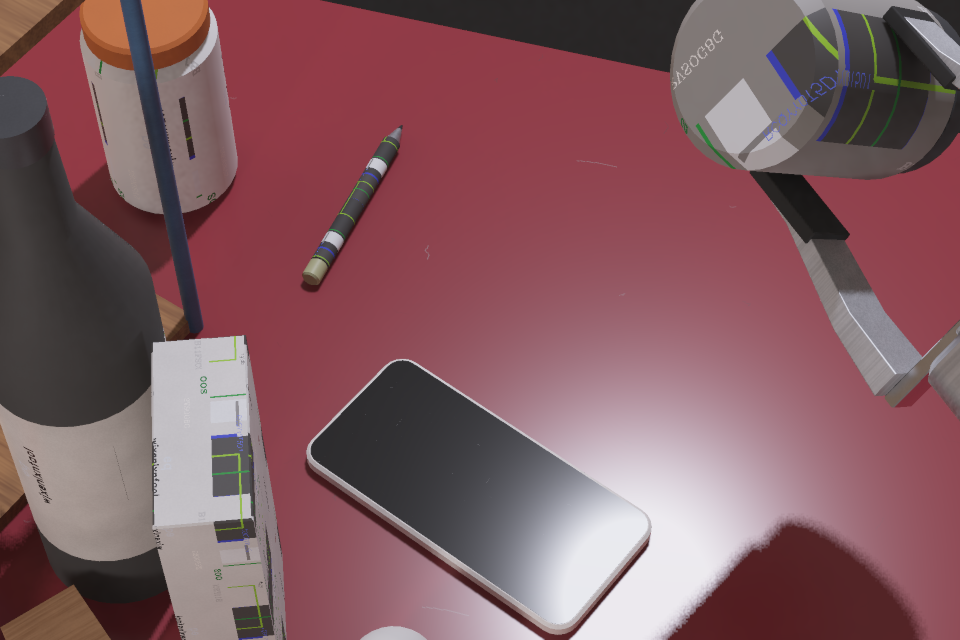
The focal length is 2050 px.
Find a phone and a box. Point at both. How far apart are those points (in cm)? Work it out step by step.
Phone: pixel (480, 495), depth: about 97.7 cm
Box: pixel (214, 493), depth: about 77.9 cm
Difference in the image plane: about 10.3 cm
Depth difference = 97.7 - 77.9 = 19.8 cm
Total distance = sqrt(difference in the image plane^2 + depth difference^2) = sqrt(10.3^2 + 19.8^2) = 22.3 cm
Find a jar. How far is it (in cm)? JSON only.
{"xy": [181, 97], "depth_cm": 101.6}
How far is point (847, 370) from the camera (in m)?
1.029
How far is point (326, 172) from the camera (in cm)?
110.8
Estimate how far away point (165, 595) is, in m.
0.955
